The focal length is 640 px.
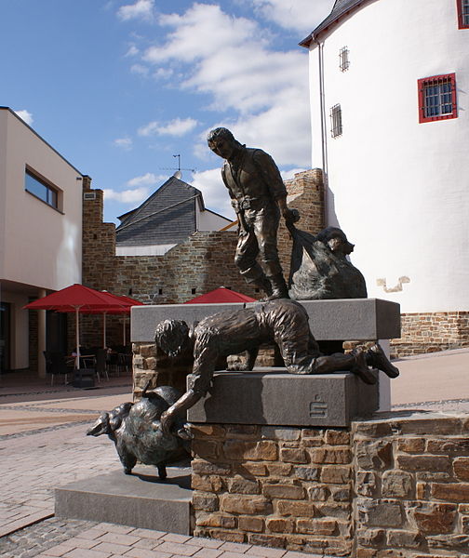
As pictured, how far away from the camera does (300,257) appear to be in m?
5.90

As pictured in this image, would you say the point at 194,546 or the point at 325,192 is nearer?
the point at 194,546

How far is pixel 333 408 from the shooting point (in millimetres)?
3850

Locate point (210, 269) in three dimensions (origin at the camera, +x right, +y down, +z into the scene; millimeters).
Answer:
(-866, -357, 23391)

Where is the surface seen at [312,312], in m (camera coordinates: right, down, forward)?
(0.61, 0.27, 5.05)

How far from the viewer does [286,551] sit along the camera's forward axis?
387cm

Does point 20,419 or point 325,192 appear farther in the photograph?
point 325,192

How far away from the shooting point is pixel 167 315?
5.51 m

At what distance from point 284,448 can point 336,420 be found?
15.4 inches

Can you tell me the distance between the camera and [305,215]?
79.7ft

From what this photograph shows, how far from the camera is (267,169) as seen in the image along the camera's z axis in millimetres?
5730

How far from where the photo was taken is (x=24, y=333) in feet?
75.0

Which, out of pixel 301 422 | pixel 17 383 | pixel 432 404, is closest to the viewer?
pixel 301 422

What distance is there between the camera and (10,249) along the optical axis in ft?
55.0

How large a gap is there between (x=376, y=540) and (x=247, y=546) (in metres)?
0.82

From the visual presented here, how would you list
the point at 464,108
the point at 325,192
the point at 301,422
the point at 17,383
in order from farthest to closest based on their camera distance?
the point at 325,192, the point at 464,108, the point at 17,383, the point at 301,422

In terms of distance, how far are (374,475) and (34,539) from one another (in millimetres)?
2201

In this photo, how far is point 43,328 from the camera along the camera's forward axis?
19.1m

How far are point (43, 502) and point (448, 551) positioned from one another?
3069mm

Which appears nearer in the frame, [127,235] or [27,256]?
[27,256]

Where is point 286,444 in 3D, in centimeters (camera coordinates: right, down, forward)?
(32, 102, 397)

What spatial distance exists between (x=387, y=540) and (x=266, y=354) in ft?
8.84

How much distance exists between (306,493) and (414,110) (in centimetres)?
1967
